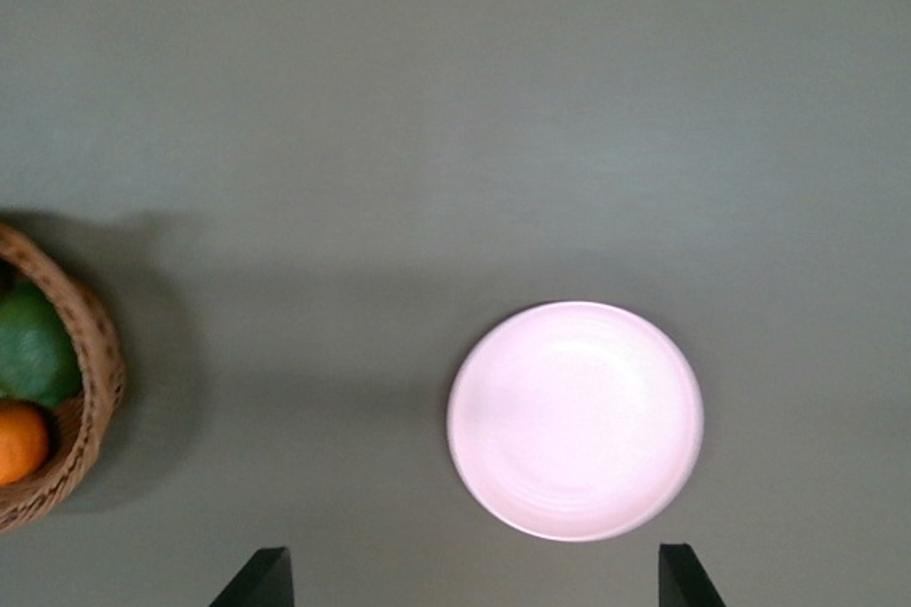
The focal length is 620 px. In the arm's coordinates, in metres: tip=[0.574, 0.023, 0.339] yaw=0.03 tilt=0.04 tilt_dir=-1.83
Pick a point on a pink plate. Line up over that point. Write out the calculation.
Pink plate: pixel (574, 403)
Spot straight below the gripper: (504, 340)
Gap right in the picture ≈ 0.056 m
Gap up in the picture ≈ -0.055 m
Picture right, in the arm's axes = (cos(yaw), sin(yaw)) = (cos(0.03), sin(0.03)) = (1.000, 0.030)
Picture up, in the arm's axes = (-sin(yaw), cos(yaw)) = (-0.030, 1.000)
Move = gap right * picture right + gap up * picture up = 0.056 * (1.000, 0.030) + (-0.055) * (-0.030, 1.000) = (0.058, -0.053) m
Goal = tip + move = (0.574, 0.023) + (0.058, -0.053) = (0.632, -0.030) m
Distance to move = sqrt(0.058^2 + (-0.053)^2) = 0.079 m
Lined up already (within 0.02 m)? 0.079 >= 0.02, so no
